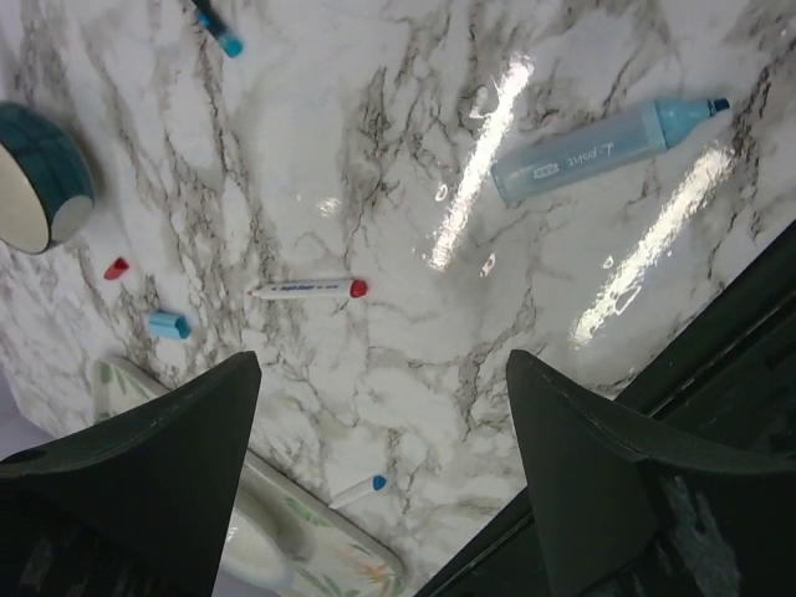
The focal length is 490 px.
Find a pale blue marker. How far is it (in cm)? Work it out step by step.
Location: (634, 136)
Edges: (603, 119), (620, 166)
Size in the image = √((620 - 603)² + (166 - 119)²) = 50 px
Physical size ≈ 2.2 cm
Distance = focal length × physical size / size in the image = 490 × 2.2 / 50 = 21.6 cm
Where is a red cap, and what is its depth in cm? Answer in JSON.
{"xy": [357, 289], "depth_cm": 33.8}
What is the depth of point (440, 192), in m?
0.28
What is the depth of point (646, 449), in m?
0.07
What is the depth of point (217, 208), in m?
0.36
